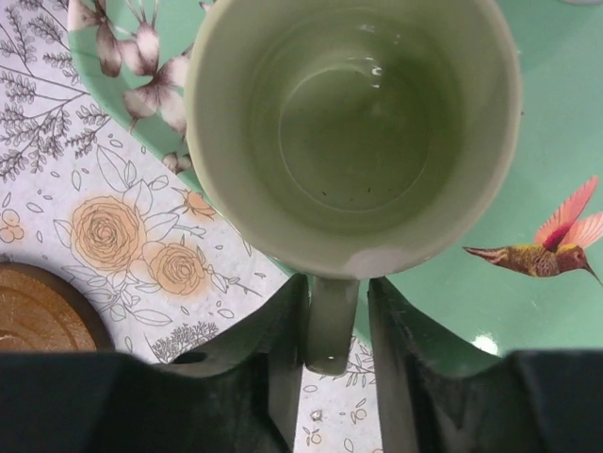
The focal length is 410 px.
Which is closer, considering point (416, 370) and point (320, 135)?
point (416, 370)

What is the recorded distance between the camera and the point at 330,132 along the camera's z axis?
5.37 inches

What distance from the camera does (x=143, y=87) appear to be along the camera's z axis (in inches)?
7.98

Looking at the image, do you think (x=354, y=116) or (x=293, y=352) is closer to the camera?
(x=293, y=352)

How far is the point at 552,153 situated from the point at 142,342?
8.96 inches

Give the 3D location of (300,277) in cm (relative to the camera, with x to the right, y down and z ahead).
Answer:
(0.0, 1.7, 13.5)

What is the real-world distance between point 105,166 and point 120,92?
1.53 inches

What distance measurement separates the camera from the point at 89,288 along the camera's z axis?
225 mm

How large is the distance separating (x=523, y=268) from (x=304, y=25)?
0.148m

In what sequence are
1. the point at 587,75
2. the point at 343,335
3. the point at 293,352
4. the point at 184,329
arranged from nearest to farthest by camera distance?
the point at 293,352 < the point at 343,335 < the point at 587,75 < the point at 184,329

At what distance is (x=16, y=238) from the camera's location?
227 mm

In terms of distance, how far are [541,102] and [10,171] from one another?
263 millimetres

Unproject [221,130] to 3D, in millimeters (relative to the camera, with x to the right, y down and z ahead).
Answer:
(-22, -27, 118)

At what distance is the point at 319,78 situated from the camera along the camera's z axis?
0.135 meters

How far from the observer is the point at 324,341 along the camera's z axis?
0.125 m

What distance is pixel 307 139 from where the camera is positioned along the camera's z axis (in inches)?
5.41

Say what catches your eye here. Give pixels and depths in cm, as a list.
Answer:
- round brown wooden coaster (12,316): 22.3 cm
- pale green ceramic mug (351,123): 13.5 cm

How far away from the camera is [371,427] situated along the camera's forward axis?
0.703 feet
